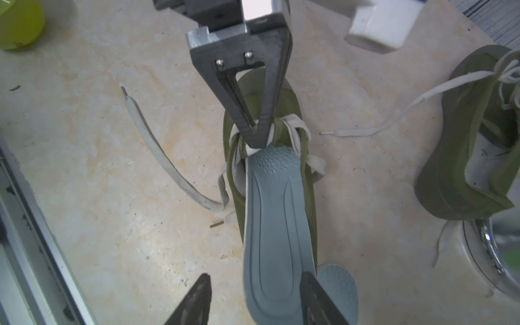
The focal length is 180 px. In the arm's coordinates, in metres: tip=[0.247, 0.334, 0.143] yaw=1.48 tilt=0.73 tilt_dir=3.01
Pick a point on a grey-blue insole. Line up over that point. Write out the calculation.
Grey-blue insole: pixel (277, 236)
Spot straight below the gripper: (255, 258)
Error right in the image ≈ 0.019 m
Error up in the image ≈ 0.015 m
Image right, in the arm's axes = (cos(yaw), sin(yaw)) = (cos(1.48), sin(1.48)) = (0.091, 0.996)
Image up, in the arm's axes = (-sin(yaw), cos(yaw)) = (-0.996, 0.091)
Move = error right × image right + error up × image up = 0.019 × (0.091, 0.996) + 0.015 × (-0.996, 0.091) = (-0.013, 0.020) m
Goal = tip + move = (0.247, 0.334) + (-0.013, 0.020) = (0.234, 0.354) m
Length of the move = √((-0.013)² + 0.020²) = 0.024 m
Lined up to begin with (within 0.02 m)? 0.024 ≥ 0.02, so no
